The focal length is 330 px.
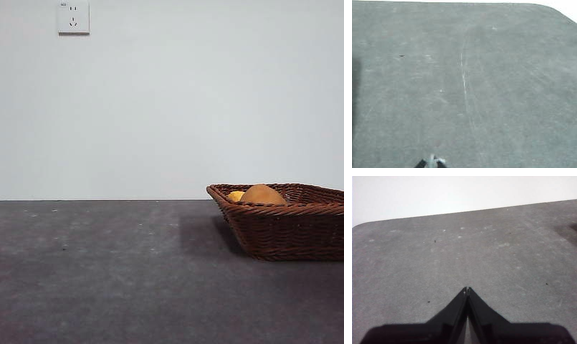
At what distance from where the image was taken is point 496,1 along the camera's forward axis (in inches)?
30.54

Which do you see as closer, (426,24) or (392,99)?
(392,99)

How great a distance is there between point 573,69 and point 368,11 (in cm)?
40.3

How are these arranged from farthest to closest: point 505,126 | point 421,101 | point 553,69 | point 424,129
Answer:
point 553,69, point 421,101, point 505,126, point 424,129

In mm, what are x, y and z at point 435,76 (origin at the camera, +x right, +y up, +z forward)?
(-40, 10, 448)

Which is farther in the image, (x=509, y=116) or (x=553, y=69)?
(x=553, y=69)

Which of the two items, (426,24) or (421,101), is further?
(426,24)

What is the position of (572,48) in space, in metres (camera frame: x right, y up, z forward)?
(0.185, 0.060, 0.589)

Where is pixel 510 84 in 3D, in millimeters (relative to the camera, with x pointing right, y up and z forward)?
(62, -1, 453)

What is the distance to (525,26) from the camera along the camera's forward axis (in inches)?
26.70

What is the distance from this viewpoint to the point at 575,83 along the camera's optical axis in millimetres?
476

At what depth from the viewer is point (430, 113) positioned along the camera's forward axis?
373 millimetres

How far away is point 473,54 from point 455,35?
0.080m

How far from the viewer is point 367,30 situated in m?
0.566

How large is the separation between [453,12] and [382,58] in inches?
10.93

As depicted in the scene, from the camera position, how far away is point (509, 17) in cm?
71.7

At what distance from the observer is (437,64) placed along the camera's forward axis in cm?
48.2

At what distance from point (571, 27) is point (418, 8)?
0.320 metres

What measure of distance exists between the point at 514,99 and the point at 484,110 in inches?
1.97

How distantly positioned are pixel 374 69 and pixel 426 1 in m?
0.337

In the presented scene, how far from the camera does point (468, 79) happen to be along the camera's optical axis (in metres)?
0.454

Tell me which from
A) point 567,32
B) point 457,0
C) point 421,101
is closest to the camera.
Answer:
point 421,101

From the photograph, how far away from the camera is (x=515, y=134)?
1.174 ft
